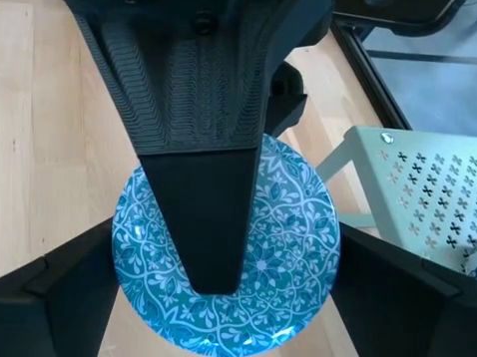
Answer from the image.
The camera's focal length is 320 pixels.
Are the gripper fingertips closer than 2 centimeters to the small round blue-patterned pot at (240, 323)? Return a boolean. False
